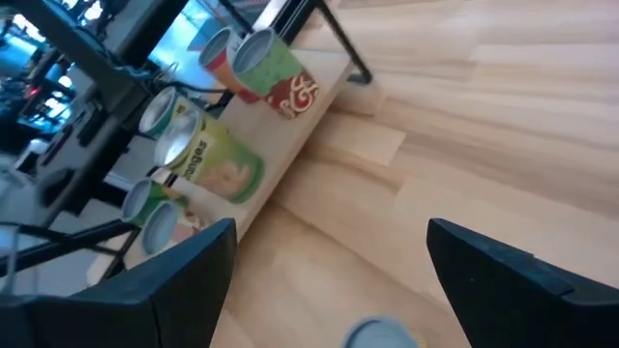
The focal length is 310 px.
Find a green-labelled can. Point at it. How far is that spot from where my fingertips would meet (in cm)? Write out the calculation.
Where the fingertips would meet: pixel (337, 230), depth ≈ 10.9 cm
Green-labelled can: pixel (149, 192), depth ≈ 39.2 cm
Forward = object depth - fingertip depth = 39.2 - 10.9 = 28.3 cm
Right of the fingertips ≈ -20.8 cm
Down from the fingertips ≈ 0.2 cm
Total distance = sqrt(forward^2 + right^2 + down^2) = sqrt(28.3^2 + (-20.8)^2 + 0.2^2) = 35.1 cm
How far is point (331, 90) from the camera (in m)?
0.36
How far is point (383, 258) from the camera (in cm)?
28.5
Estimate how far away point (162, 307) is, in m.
0.06
